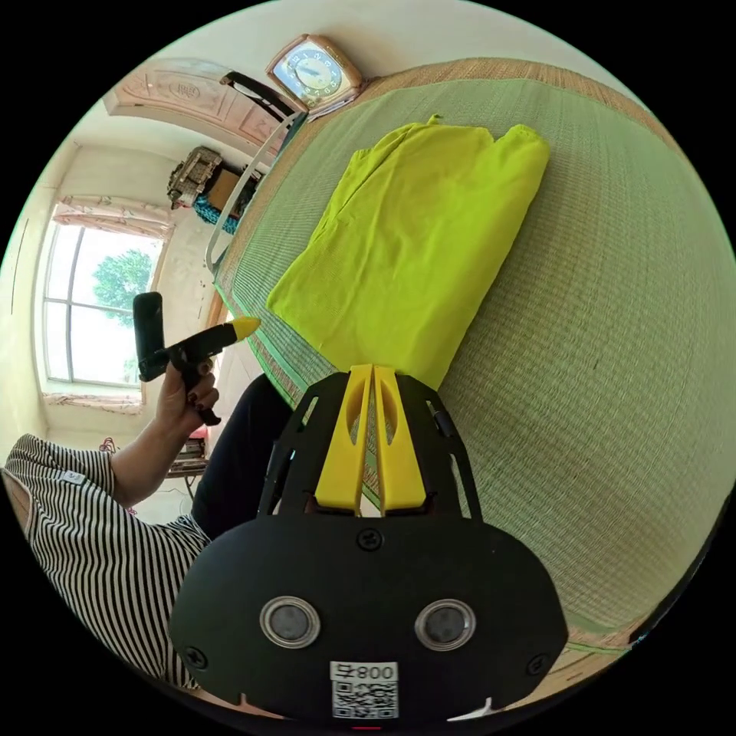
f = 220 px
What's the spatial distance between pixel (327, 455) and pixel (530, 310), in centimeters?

18 centimeters

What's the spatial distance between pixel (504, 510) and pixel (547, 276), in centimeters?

20 centimeters

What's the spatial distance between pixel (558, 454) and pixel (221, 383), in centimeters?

300 centimeters

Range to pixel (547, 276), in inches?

5 inches

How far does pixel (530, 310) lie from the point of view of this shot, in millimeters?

142 millimeters

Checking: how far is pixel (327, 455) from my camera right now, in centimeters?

7 centimeters

